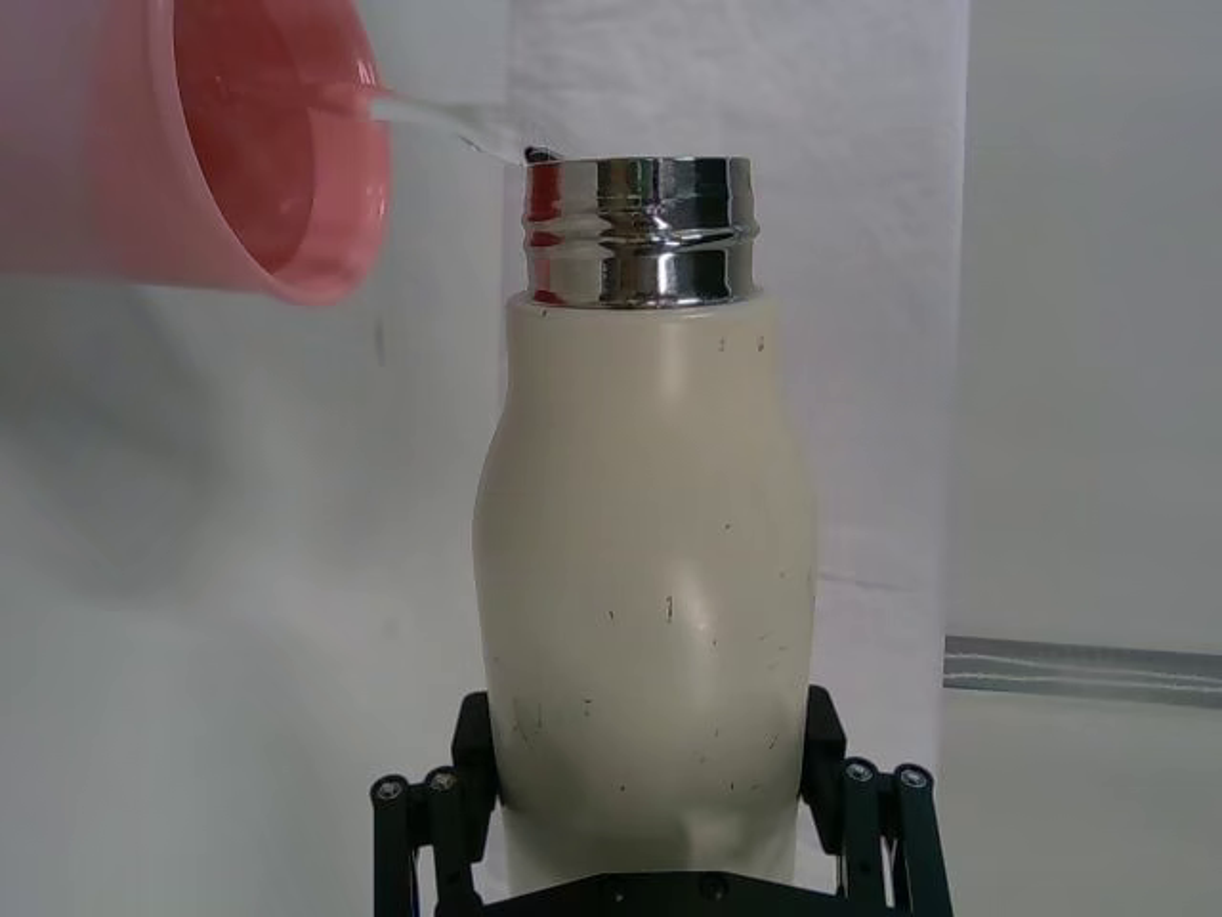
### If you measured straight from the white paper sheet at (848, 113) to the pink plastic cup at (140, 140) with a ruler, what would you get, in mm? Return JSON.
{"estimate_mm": 505}

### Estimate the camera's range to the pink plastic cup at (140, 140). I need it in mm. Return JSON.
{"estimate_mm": 110}

